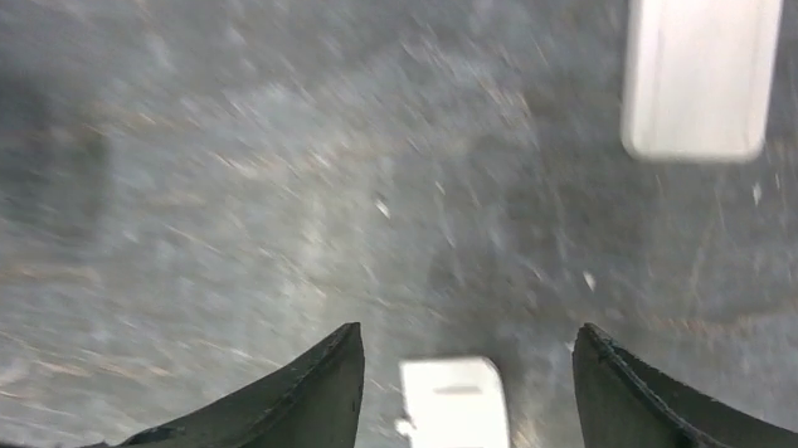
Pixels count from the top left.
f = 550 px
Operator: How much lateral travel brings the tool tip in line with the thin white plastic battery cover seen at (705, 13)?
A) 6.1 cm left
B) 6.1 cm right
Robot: B) 6.1 cm right
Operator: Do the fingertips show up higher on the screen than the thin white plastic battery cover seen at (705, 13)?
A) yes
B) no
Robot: B) no
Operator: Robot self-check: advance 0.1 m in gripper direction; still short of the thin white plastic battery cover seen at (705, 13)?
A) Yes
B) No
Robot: B) No
